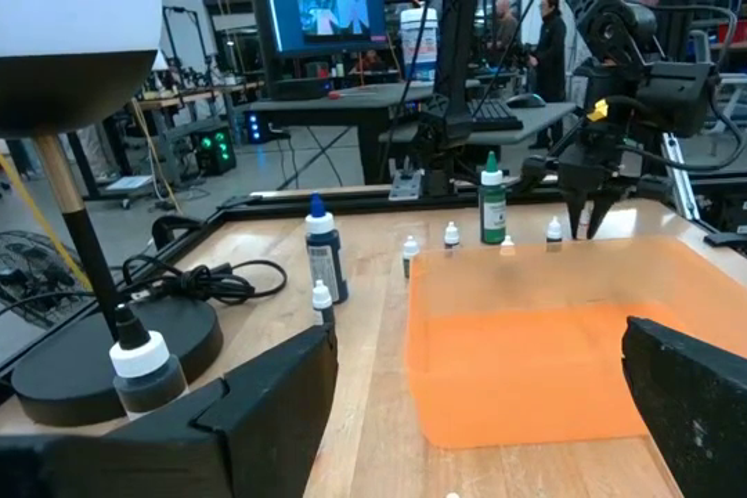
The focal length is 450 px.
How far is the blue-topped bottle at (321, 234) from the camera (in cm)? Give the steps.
Physical span ≈ 11.5 cm
Edges: (315, 192), (332, 299)
Span in pixels = √((332 − 315)² + (299 − 192)²) = 108 px
Depth = focal length × physical span ÷ span in pixels = 450 × 11.5 ÷ 108 = 47.9 cm
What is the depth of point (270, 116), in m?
1.194
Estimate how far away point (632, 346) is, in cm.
10.1
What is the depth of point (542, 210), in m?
0.695
